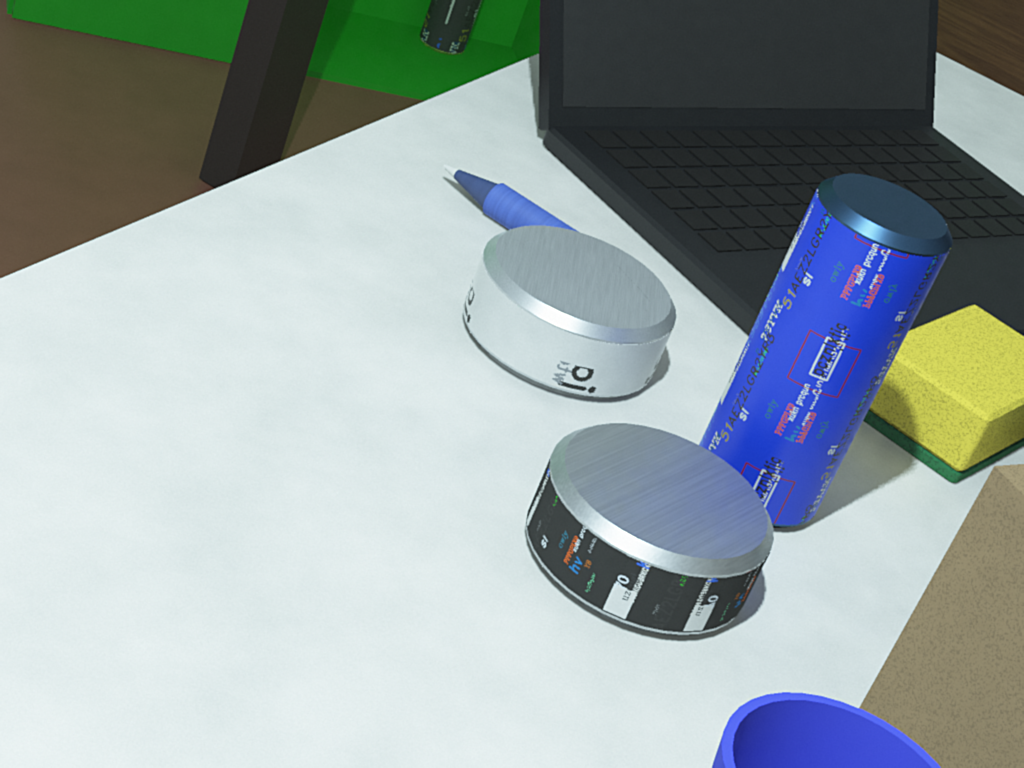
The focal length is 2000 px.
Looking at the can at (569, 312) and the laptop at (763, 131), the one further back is the laptop.
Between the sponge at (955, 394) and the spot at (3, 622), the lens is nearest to the spot at (3, 622).
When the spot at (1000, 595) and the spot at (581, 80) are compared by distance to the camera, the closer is the spot at (1000, 595).
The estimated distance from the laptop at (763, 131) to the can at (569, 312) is 33 cm.
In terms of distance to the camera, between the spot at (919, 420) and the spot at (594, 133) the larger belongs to the spot at (594, 133).
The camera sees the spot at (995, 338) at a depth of 91 cm.
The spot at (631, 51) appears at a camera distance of 103 cm.
